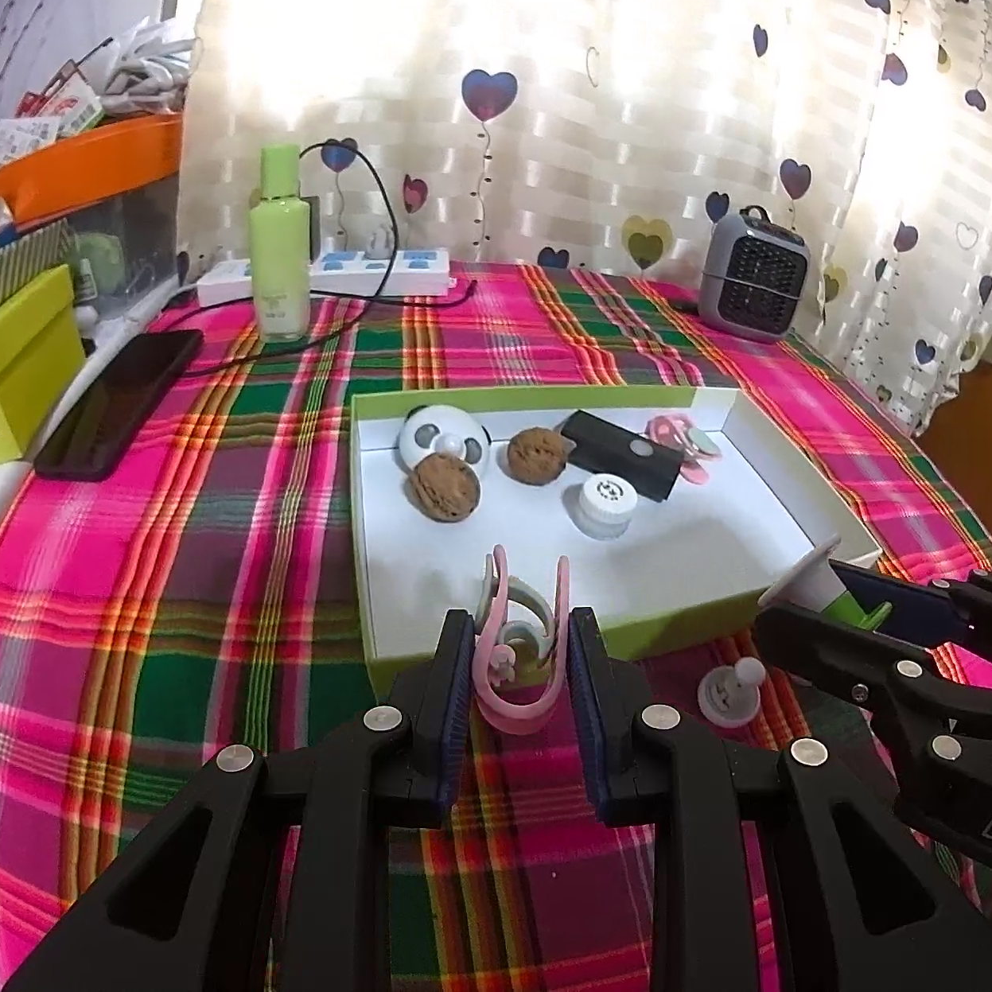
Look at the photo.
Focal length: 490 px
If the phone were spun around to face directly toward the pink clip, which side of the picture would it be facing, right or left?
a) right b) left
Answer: a
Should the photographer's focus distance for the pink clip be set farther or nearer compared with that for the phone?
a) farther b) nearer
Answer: b
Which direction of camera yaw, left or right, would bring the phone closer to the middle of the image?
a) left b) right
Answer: a
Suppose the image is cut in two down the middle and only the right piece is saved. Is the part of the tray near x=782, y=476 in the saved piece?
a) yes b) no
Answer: a
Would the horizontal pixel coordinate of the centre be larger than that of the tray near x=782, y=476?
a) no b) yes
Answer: a
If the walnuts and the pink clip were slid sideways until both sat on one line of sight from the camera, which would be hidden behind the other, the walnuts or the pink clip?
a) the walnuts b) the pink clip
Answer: a
